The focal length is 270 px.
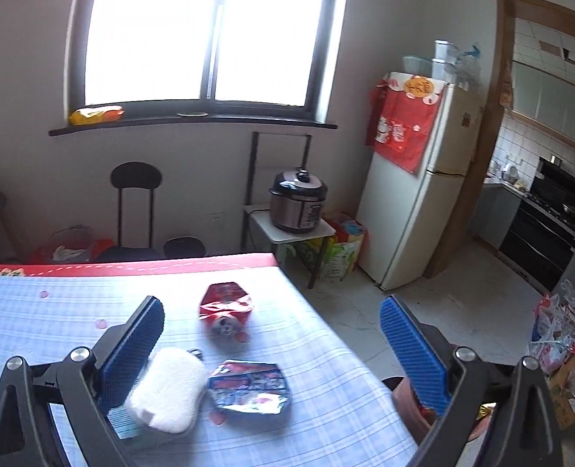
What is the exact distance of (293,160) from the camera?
5.063 ft

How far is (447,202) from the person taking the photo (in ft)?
4.941

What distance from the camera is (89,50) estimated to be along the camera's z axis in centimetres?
77.3

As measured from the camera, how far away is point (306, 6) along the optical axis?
1182 mm

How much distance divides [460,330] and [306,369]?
1.613 metres

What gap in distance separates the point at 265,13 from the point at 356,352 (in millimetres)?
1891

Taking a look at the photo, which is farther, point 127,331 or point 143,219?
point 143,219

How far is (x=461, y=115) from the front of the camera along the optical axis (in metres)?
1.140

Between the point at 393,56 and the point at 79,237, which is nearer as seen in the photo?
the point at 79,237

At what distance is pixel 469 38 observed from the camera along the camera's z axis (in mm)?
1140

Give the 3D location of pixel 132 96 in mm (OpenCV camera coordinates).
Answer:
(-753, -667, 1037)

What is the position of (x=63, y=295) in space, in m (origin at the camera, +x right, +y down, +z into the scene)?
(-0.462, 0.136, 0.406)

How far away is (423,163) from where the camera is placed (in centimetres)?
130.9

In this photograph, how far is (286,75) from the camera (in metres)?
1.402

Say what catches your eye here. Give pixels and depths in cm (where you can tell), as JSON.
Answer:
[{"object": "red can", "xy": [226, 309], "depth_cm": 45.5}, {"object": "flat wrapper", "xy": [249, 387], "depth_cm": 34.6}, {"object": "table", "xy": [32, 320]}, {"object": "white sponge", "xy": [168, 394], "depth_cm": 28.4}]

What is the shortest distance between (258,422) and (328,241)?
3.981 ft

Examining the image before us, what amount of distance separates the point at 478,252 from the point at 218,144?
111.63 inches

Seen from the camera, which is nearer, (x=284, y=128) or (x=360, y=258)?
(x=284, y=128)
